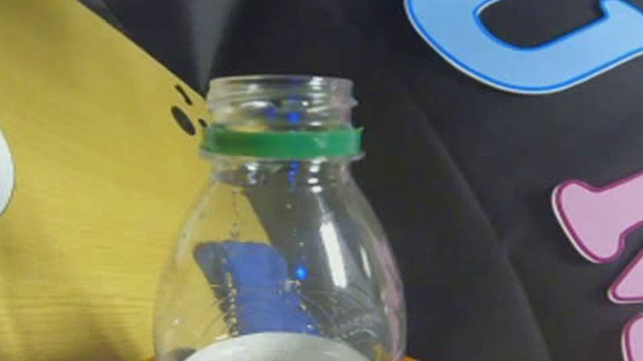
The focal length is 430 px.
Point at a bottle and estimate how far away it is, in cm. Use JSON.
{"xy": [278, 298], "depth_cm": 9.1}
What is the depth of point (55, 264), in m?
0.183
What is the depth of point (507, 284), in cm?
44.0
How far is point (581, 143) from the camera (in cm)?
41.8
